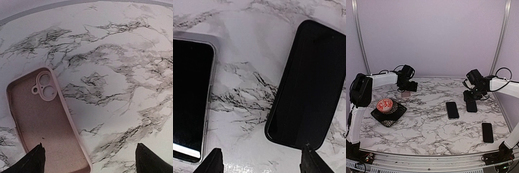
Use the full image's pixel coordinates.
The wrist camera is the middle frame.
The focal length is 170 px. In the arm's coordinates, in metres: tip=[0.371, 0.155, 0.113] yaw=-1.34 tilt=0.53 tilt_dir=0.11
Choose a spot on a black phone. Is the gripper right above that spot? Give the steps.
Black phone: pixel (311, 85)
Spot straight below the gripper: (256, 122)
Error right in the image ≈ 0.063 m
Error up in the image ≈ 0.043 m
Image right, in the arm's axes = (cos(yaw), sin(yaw)) = (cos(-1.34), sin(-1.34)) = (0.229, -0.973)
Image up, in the arm's axes = (-sin(yaw), cos(yaw)) = (0.973, 0.229)
Move = error right × image right + error up × image up = 0.063 × (0.229, -0.973) + 0.043 × (0.973, 0.229) = (0.056, -0.051) m
Target = tip + move = (0.371, 0.155) + (0.056, -0.051) = (0.427, 0.104) m
Length of the move = √(0.056² + (-0.051)²) = 0.076 m
Lined up (within 0.02 m)? 0.076 ≥ 0.02, so no
